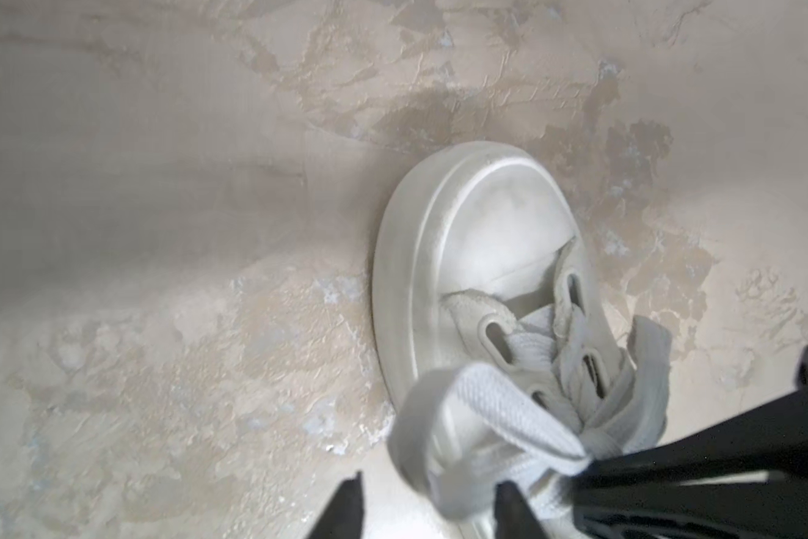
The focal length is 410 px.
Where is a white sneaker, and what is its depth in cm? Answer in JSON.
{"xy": [523, 396], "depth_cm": 12.8}
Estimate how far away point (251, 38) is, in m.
0.174
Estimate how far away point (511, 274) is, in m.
0.160
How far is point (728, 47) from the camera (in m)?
0.301
